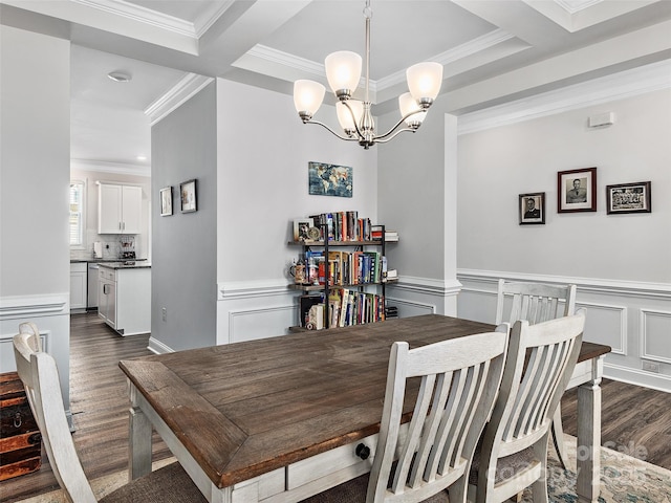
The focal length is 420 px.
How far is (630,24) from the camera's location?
8.14 ft

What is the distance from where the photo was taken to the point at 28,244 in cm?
248

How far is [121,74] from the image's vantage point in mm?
3602

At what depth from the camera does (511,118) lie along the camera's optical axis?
4508 mm

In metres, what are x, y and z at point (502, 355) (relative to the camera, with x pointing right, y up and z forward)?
(0.48, -0.30, 1.21)

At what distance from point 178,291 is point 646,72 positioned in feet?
14.6

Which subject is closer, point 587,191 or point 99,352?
point 587,191

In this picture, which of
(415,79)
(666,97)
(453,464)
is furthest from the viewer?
(666,97)

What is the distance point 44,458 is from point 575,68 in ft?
13.2

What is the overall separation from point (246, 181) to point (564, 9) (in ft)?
7.94

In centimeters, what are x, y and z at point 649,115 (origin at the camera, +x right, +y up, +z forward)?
(261, 113, 352)

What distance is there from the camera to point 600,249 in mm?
3840

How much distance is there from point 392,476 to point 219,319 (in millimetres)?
2290

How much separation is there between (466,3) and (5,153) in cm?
270

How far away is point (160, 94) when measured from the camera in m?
4.09

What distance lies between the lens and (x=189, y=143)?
3760mm

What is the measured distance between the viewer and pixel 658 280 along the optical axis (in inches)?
137

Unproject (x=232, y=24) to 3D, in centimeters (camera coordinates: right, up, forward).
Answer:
(-60, 131, 245)

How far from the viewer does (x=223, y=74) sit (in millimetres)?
3223

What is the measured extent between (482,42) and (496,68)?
8.9 inches

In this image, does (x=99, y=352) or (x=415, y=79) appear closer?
(x=415, y=79)

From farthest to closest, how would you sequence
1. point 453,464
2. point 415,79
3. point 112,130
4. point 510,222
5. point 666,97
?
point 112,130, point 510,222, point 666,97, point 415,79, point 453,464
